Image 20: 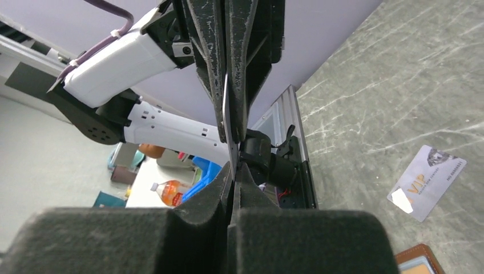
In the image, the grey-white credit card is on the right.
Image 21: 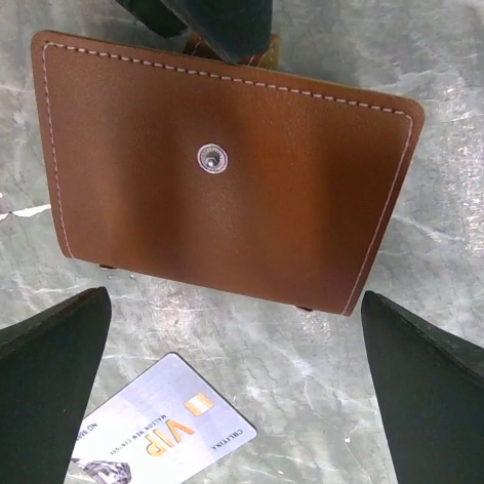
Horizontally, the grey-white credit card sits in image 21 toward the left.
